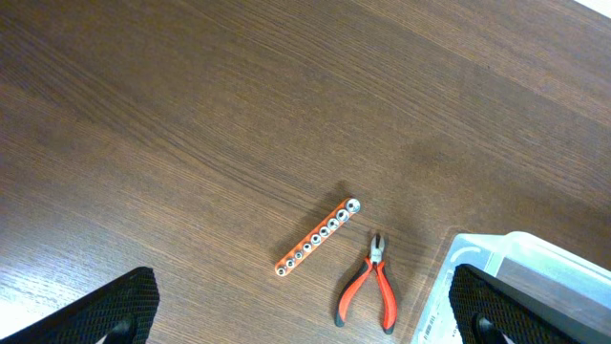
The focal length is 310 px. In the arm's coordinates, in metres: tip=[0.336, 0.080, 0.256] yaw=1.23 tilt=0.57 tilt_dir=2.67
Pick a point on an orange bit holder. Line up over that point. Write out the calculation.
Orange bit holder: at (298, 248)
Where the gripper would land: (286, 227)
Offset right in the image ≈ 0.014 m
Offset up in the image ≈ -0.024 m
Image right, in the arm's axes = (cos(yaw), sin(yaw)) = (cos(1.23), sin(1.23)) = (0.334, 0.942)
Image up, in the arm's axes = (-sin(yaw), cos(yaw)) = (-0.942, 0.334)
Move = offset right × image right + offset up × image up = 0.014 × (0.334, 0.942) + (-0.024) × (-0.942, 0.334) = (0.027, 0.005) m
New position = tip + move = (0.336, 0.080) + (0.027, 0.005) = (0.363, 0.085) m
Length of the move = √(0.027² + 0.005²) = 0.027 m
Lined up before moving (within 0.02 m)? 0.027 ≥ 0.02, so no
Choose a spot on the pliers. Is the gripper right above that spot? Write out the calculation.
Pliers: at (374, 262)
Where the gripper would land: (286, 227)
Offset right in the image ≈ 0.102 m
Offset up in the image ≈ -0.039 m
Image right, in the arm's axes = (cos(yaw), sin(yaw)) = (cos(1.23), sin(1.23)) = (0.334, 0.942)
Image up, in the arm's axes = (-sin(yaw), cos(yaw)) = (-0.942, 0.334)
Move = offset right × image right + offset up × image up = 0.102 × (0.334, 0.942) + (-0.039) × (-0.942, 0.334) = (0.071, 0.083) m
New position = tip + move = (0.336, 0.080) + (0.071, 0.083) = (0.407, 0.163) m
Length of the move = √(0.071² + 0.083²) = 0.109 m
Lined up (within 0.02 m)? 0.109 ≥ 0.02, so no
